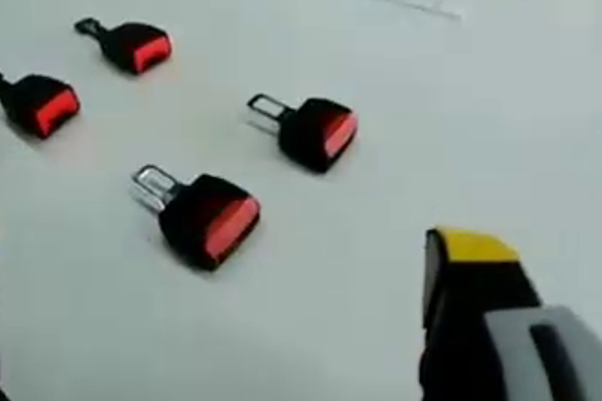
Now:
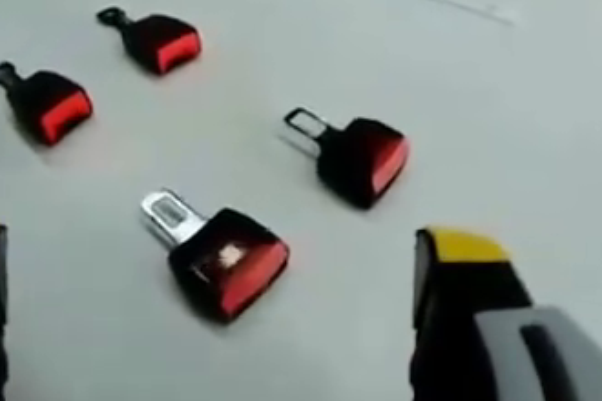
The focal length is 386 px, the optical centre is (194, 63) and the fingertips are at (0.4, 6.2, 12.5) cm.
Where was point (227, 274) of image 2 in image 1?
[209, 227]
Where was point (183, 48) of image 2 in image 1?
[155, 50]
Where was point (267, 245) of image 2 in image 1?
[241, 201]
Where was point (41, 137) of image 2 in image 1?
[34, 131]
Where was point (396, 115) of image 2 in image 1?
[347, 98]
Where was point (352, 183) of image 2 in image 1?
[308, 151]
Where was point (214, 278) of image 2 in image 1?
[198, 231]
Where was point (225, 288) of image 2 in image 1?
[208, 236]
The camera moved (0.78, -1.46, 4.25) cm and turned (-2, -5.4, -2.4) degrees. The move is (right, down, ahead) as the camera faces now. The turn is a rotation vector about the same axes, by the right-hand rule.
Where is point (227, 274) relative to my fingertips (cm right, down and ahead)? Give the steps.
Match in image 1: (209, 227)
Lens distortion: too large to triangulate
Depth: about 16.1 cm
Right of the camera: about 1.5 cm
Down from the camera: about 9.9 cm
From the fingertips = (right, down, depth) - fingertips = (1.5, 9.9, 16.1) - (0.4, 6.2, 12.5) = (1.1, 3.7, 3.6) cm
Would the fingertips close on that exact spot? no
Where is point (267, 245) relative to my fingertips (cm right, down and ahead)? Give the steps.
Match in image 1: (241, 201)
Lens distortion: too large to triangulate
Depth: about 17.1 cm
Right of the camera: about 3.5 cm
Down from the camera: about 8.9 cm
From the fingertips = (right, down, depth) - fingertips = (3.5, 8.9, 17.1) - (0.4, 6.2, 12.5) = (3.1, 2.7, 4.6) cm
Would the fingertips close on that exact spot? no
